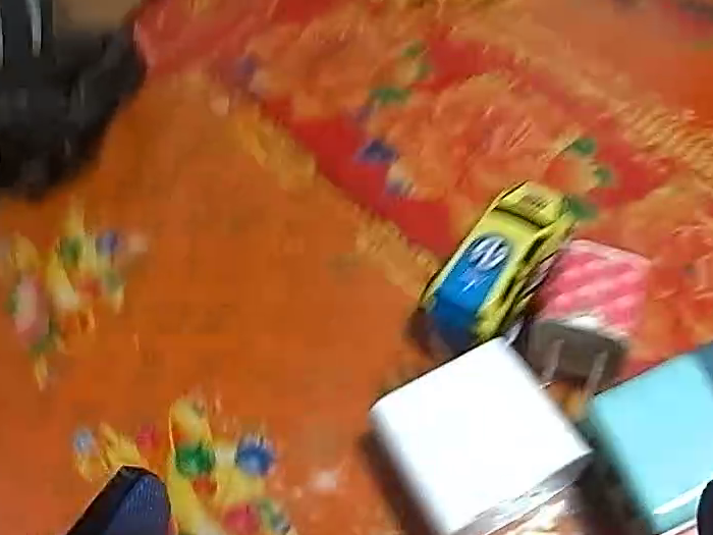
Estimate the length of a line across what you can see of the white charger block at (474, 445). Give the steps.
Real span: about 4.9 cm
Endpoints: (396, 486), (555, 404)
Apparent span = sqrt((555 - 396)^2 + (486 - 404)^2) = 179 px
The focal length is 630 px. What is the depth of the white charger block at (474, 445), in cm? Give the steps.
Depth = focal length * real span / apparent span = 630 * 4.9 / 179 = 17.2 cm
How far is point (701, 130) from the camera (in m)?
0.281
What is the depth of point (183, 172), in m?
0.282
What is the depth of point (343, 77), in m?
0.316
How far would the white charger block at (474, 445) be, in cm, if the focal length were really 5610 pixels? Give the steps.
Depth = focal length * real span / apparent span = 5610 * 4.9 / 179 = 153.6 cm
